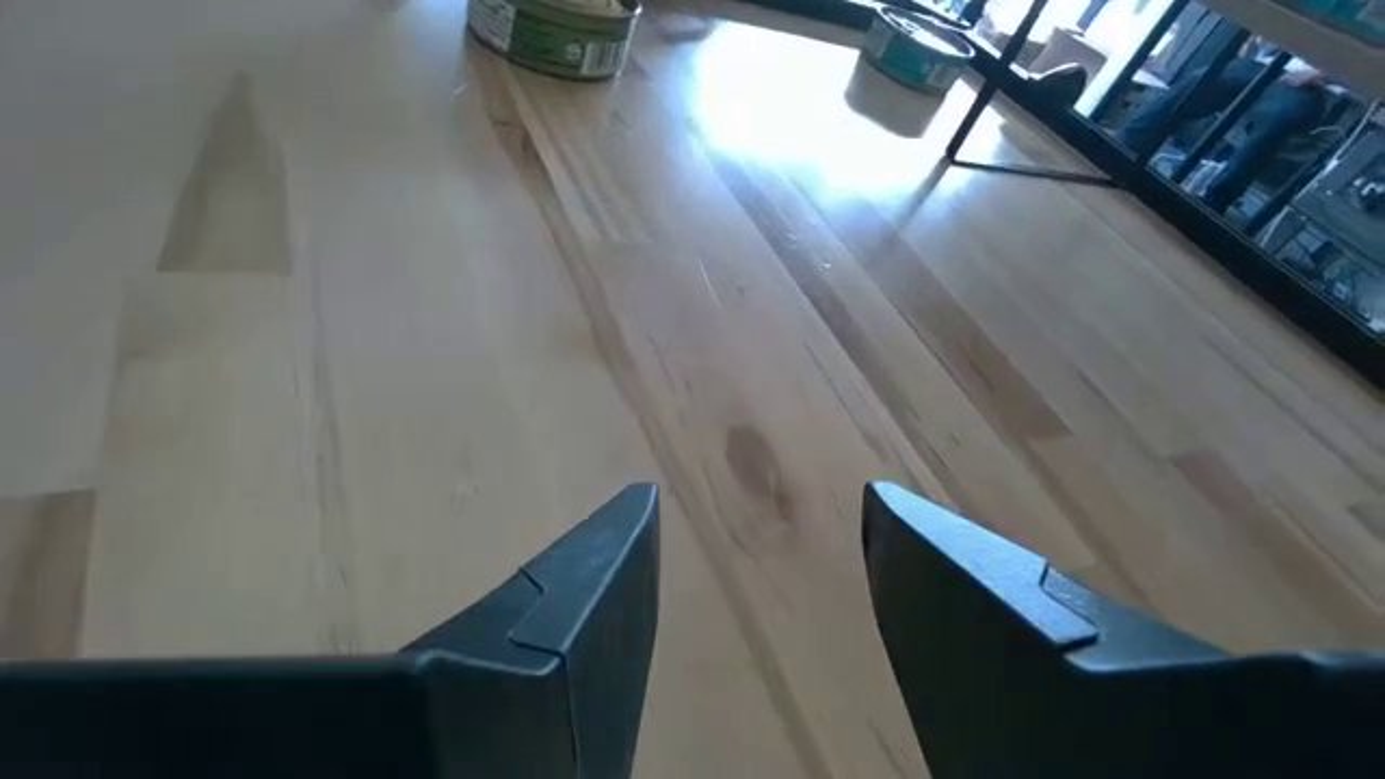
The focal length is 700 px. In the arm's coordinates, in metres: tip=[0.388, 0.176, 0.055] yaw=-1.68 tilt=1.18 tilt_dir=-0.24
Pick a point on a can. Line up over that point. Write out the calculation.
Can: pixel (565, 35)
Where the gripper would land: (665, 687)
Offset right in the picture ≈ -0.070 m
Offset up in the picture ≈ 0.296 m
Picture right, in the arm's axes = (cos(yaw), sin(yaw)) = (cos(-1.68), sin(-1.68)) = (-0.109, -0.994)
Picture up, in the arm's axes = (-sin(yaw), cos(yaw)) = (0.994, -0.109)
Move = offset right × picture right + offset up × picture up = -0.070 × (-0.109, -0.994) + 0.296 × (0.994, -0.109) = (0.302, 0.037) m
Goal = tip + move = (0.388, 0.176) + (0.302, 0.037) = (0.690, 0.213) m
Length of the move = √(0.302² + 0.037²) = 0.304 m
Lined up already (within 0.02 m)? 0.304 ≥ 0.02, so no
